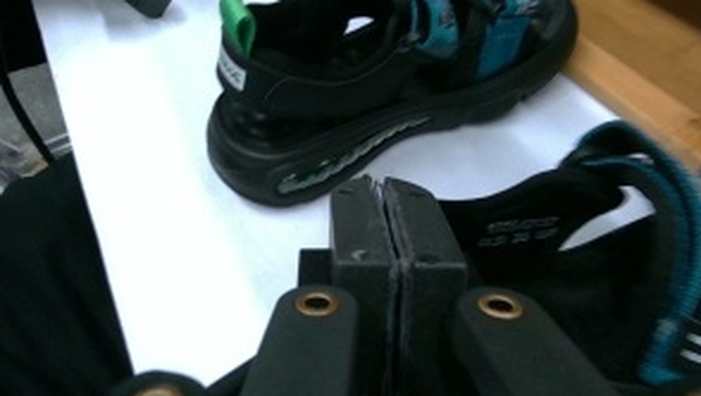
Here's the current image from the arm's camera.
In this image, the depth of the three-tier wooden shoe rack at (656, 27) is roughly 28 centimetres.
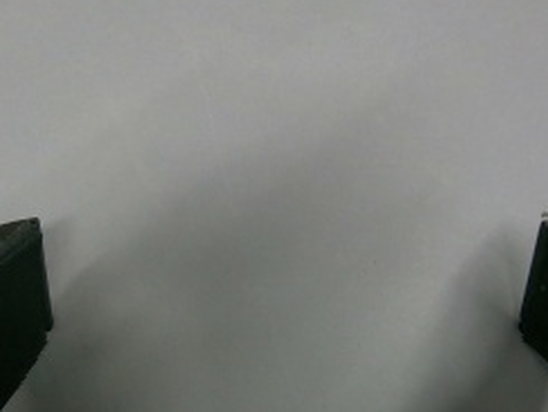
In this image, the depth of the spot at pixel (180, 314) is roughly 10 centimetres.
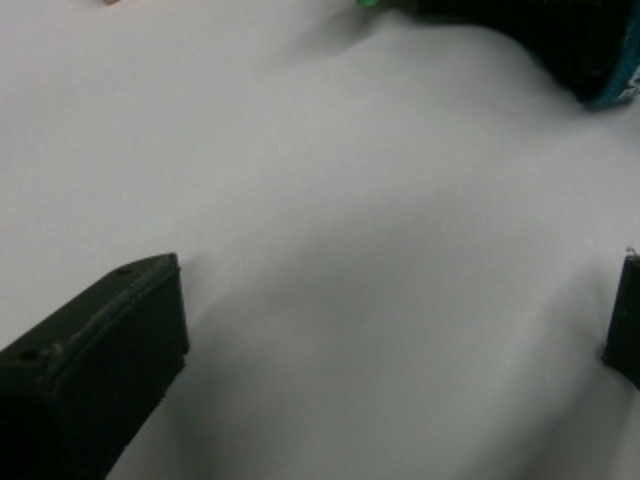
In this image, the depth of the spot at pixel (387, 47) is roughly 14 centimetres.
